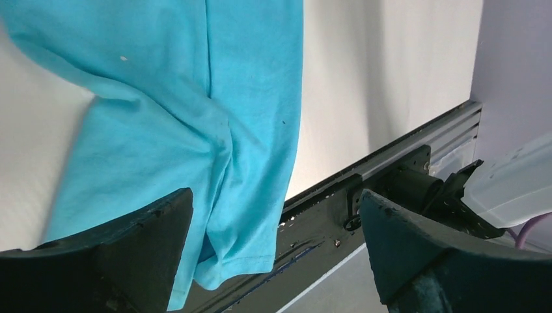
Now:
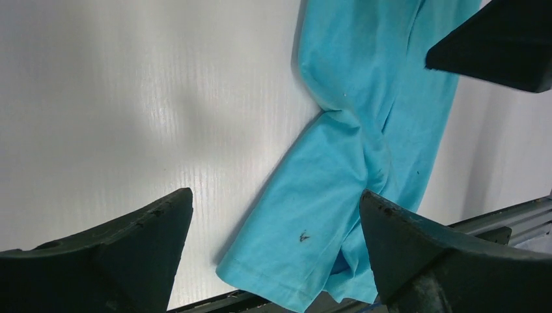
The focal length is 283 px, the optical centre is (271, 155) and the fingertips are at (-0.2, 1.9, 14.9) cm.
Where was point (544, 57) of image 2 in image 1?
out of view
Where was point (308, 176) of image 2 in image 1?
[116, 170]
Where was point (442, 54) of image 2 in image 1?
out of view
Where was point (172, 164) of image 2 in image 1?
out of view
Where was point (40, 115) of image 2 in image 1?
out of view
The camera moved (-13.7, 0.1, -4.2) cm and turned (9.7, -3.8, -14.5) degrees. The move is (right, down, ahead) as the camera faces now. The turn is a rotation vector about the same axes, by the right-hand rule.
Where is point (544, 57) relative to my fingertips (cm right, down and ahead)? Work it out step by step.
Match in image 1: out of view, so can't triangulate
Depth ≈ 14.7 cm
Right of the camera ≈ 14.6 cm
Down from the camera ≈ -5.1 cm
Offset = (right, down, depth) - fingertips = (14.6, -5.1, 14.7) - (-0.2, 1.9, 14.9) = (14.8, -7.0, -0.2) cm
Between the fingers? no
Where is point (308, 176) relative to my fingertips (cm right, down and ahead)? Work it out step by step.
Match in image 1: (116, 170)
Lens distortion: small
Without the rotation = (116, 170) rotated by (-9.7, 3.8, 14.5) degrees = (133, 180)
Shift in x = 133 - 308 = -175 px
Pixels from centre = 133 - 271 = -138 px
Depth = (focal length × move right - pixels from centre × move ahead) / shift = (283 × (-13.7) - (-138) × (-4.2)) / (-175) = (-3877.1 - 579.6) / (-175) = -4456.7 / (-175) = 25.5 cm
Right of the camera = (x - centre x) × depth / focal length = (308 - 271) × 25.5 / 283 = 3.3 cm
Down from the camera = (y - centre y) × depth / focal length = (176 - 155) × 25.5 / 283 = 1.9 cm
Offset = (right, down, depth) - fingertips = (3.3, 1.9, 25.5) - (-0.2, 1.9, 14.9) = (3.5, 0.0, 10.6) cm
Between the fingers? no
